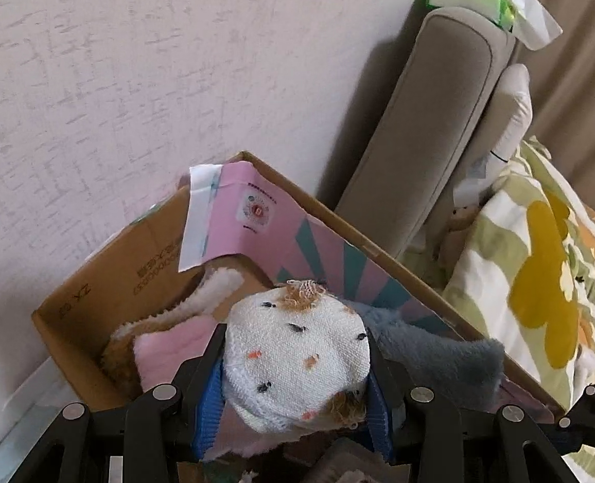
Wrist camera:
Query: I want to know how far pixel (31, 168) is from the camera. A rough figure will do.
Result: about 97 millimetres
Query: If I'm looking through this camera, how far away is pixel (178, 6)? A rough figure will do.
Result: about 107 millimetres
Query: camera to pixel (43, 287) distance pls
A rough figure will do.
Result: about 133 millimetres
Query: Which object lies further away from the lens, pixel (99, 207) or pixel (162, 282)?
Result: pixel (162, 282)
